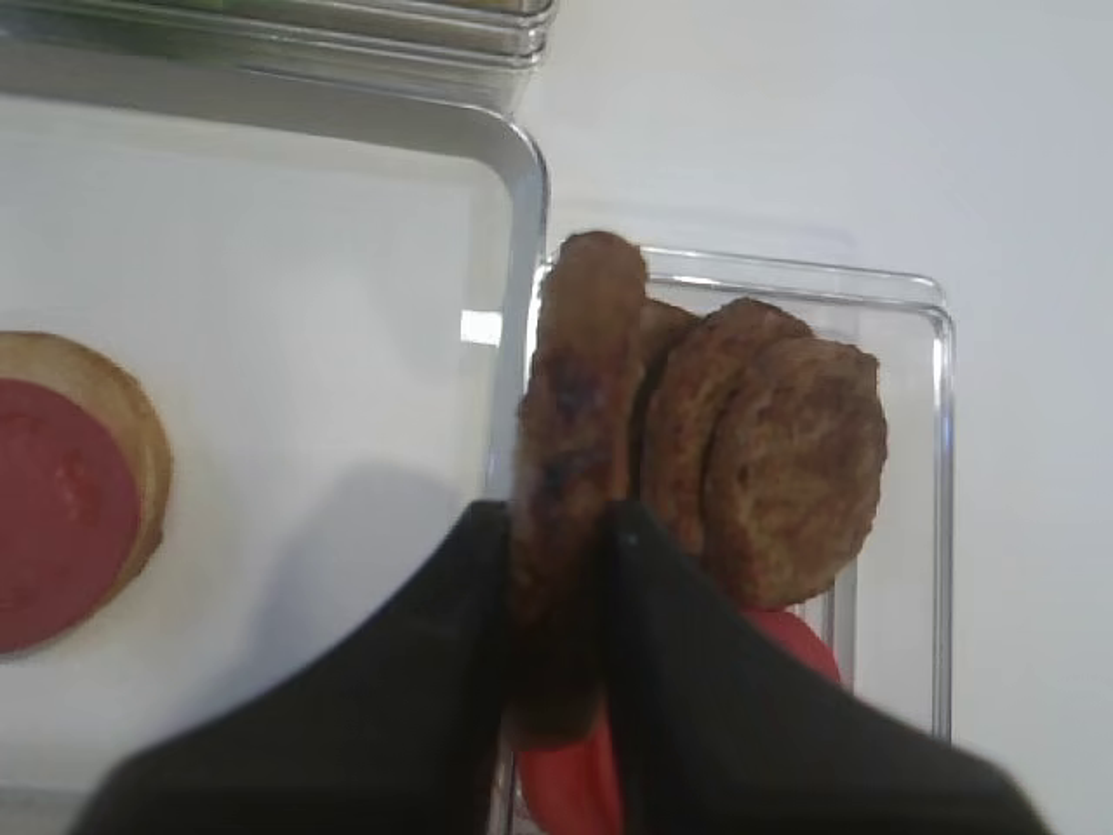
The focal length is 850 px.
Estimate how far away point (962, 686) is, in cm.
31.2
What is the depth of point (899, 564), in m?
0.313
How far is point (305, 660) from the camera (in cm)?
28.0
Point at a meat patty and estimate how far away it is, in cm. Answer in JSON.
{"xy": [797, 447], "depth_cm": 26.1}
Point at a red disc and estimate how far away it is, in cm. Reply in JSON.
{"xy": [66, 486], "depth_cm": 25.3}
